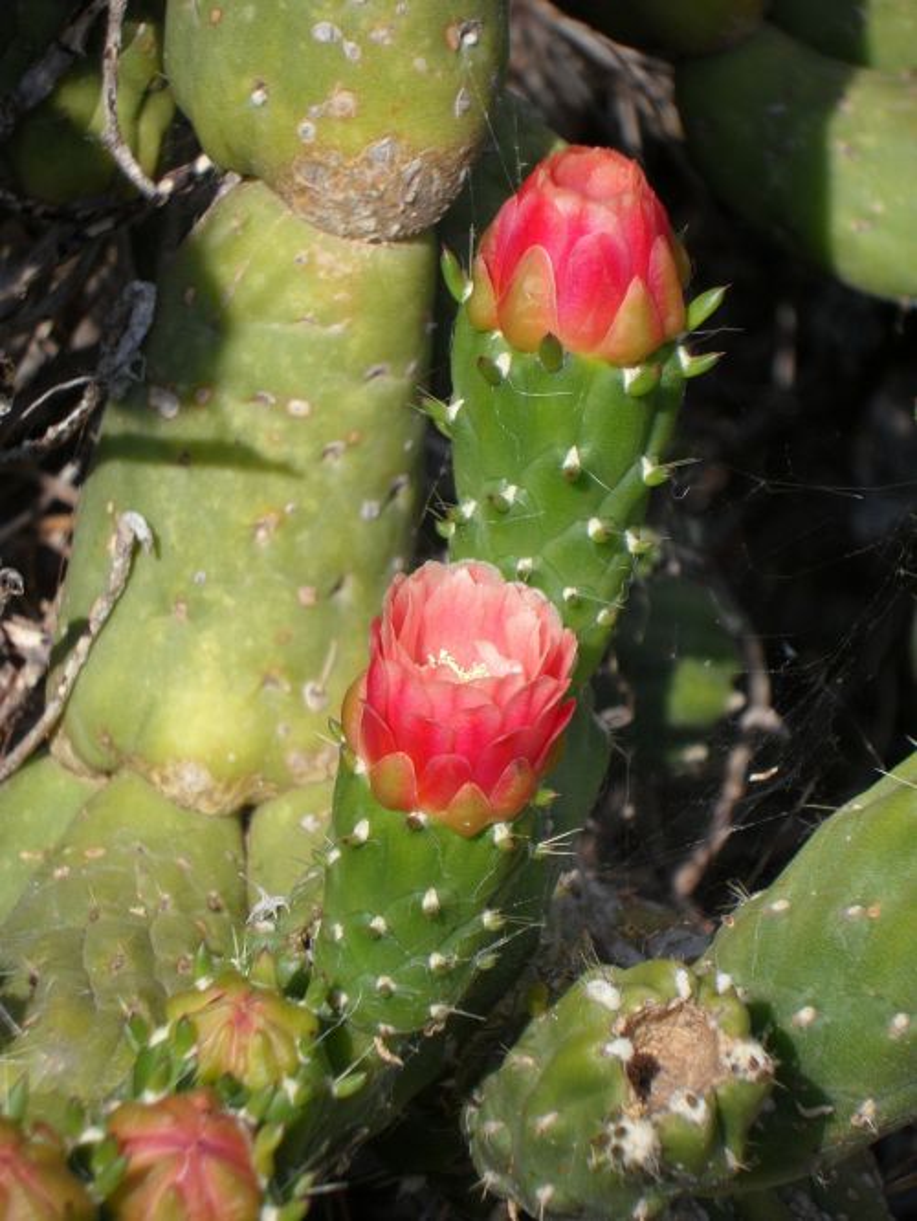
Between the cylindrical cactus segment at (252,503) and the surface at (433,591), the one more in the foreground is the surface at (433,591).
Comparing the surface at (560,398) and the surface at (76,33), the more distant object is the surface at (76,33).
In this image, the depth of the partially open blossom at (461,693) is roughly 0.361 metres.
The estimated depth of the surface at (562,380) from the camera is 0.399 metres.
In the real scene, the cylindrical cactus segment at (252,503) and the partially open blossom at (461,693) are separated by 0.134 metres, point to point.
